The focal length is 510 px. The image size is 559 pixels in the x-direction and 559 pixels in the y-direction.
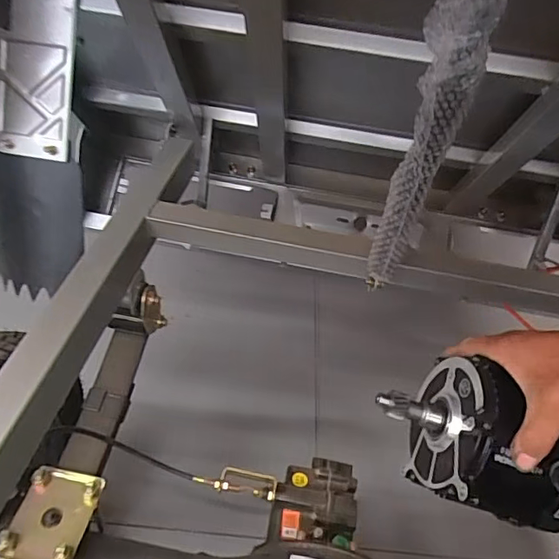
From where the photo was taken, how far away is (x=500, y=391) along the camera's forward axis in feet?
1.429

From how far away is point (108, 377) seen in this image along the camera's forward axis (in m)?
0.693

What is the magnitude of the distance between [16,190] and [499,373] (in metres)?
0.637

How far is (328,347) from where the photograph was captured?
49.89 inches

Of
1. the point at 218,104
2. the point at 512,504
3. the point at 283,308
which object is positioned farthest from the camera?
the point at 283,308

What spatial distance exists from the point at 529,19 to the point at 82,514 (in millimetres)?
688

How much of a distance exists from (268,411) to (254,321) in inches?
11.31

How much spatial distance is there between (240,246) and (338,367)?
0.663m

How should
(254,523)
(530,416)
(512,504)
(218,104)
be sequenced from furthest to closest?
(254,523) → (218,104) → (512,504) → (530,416)

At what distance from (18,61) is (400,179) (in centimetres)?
54.6

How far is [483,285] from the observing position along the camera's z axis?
603 millimetres

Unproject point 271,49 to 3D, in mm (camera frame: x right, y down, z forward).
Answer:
(-11, -293, 640)

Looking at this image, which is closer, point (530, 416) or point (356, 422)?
point (530, 416)

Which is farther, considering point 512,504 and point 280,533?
point 280,533

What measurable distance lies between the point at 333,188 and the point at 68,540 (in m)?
0.714

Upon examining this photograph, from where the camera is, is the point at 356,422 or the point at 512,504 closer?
the point at 512,504

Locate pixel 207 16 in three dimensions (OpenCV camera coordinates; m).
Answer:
(-0.089, -0.325, 0.619)

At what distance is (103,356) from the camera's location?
711 millimetres

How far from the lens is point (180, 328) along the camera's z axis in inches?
50.94

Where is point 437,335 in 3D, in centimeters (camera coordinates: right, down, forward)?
(39.1, 13.8, 127.5)

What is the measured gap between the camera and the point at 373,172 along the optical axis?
0.968m

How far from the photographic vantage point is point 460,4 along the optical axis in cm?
32.6

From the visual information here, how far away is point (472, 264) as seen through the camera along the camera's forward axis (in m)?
0.648
